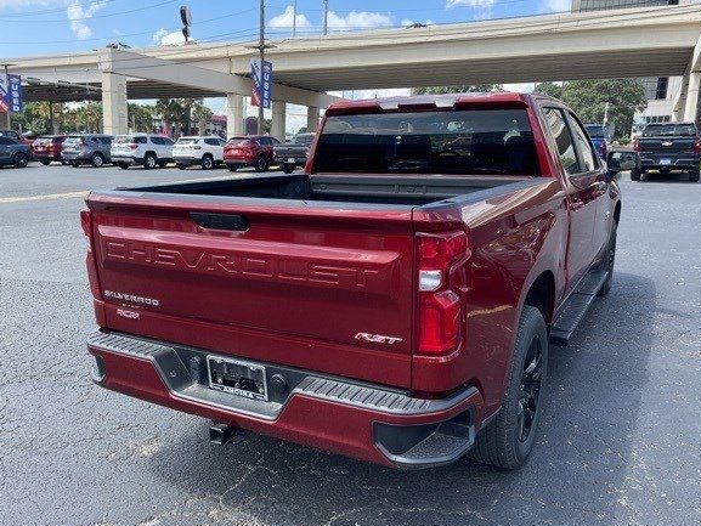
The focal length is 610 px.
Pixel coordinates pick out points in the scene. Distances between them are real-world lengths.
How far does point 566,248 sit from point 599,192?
4.24 feet

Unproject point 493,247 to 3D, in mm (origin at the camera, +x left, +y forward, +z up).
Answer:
(-600, 2546, 66)

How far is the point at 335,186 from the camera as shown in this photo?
4.62m

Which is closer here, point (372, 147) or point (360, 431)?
point (360, 431)

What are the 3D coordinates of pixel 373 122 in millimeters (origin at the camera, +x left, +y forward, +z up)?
(-167, 4401, 1017)

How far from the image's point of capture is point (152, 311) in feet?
9.54

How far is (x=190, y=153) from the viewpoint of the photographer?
1147 inches

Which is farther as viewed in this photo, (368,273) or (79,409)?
(79,409)

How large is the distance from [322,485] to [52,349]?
2.92 metres

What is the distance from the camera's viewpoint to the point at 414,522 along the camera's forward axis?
2740mm

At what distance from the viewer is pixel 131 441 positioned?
11.4 ft

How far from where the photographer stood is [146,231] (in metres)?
2.80

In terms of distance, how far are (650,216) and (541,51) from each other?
979 inches

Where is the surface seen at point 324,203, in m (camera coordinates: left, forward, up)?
(0.10, 2.40, 0.23)

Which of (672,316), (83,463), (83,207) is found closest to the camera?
(83,463)

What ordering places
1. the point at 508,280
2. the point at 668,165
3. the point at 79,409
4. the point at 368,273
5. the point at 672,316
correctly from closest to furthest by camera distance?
1. the point at 368,273
2. the point at 508,280
3. the point at 79,409
4. the point at 672,316
5. the point at 668,165

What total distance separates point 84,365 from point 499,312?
130 inches

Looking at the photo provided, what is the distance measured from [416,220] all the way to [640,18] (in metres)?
35.0

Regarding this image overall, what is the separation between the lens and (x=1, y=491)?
298 cm

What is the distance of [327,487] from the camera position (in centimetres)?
302

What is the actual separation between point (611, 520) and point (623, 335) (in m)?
2.83

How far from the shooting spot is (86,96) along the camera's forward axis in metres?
62.4
